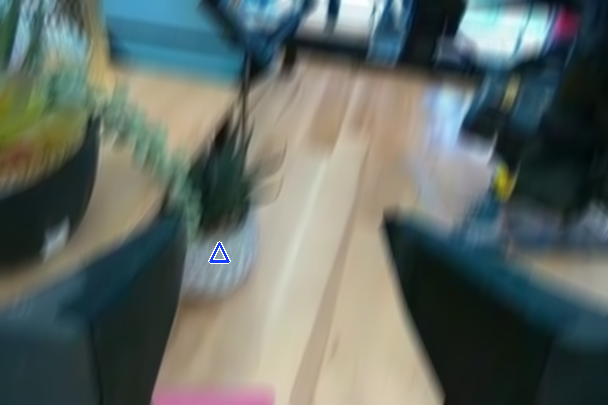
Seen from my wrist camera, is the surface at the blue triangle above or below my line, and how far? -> down 5.5 inches
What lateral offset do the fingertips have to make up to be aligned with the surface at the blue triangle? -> left 1.4 inches
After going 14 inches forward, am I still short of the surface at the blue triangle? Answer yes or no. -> no
